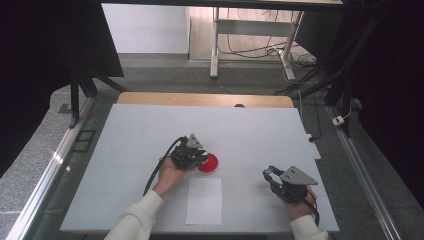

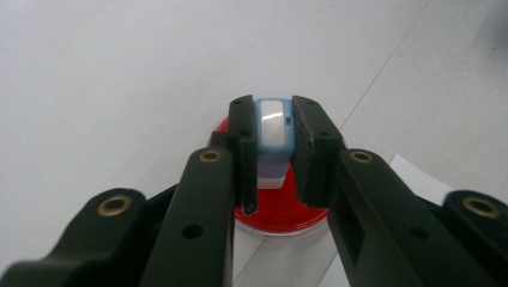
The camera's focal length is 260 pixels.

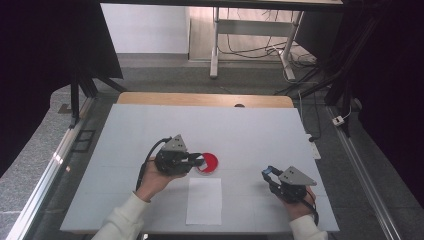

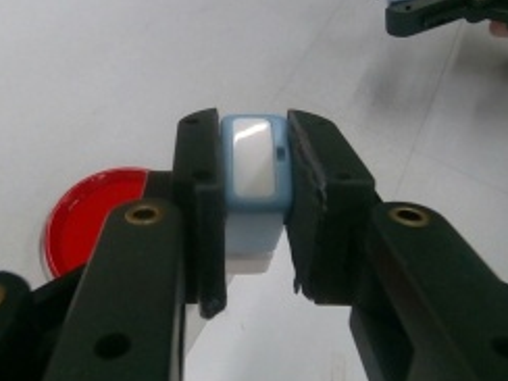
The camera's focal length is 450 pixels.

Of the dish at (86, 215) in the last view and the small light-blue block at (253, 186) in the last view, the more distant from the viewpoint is the dish.
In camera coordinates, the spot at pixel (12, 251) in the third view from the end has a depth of 13.2cm.
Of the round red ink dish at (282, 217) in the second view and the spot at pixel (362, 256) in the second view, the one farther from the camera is the round red ink dish at (282, 217) in the second view.
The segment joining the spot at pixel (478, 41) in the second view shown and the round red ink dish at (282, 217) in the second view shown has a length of 20.2cm.
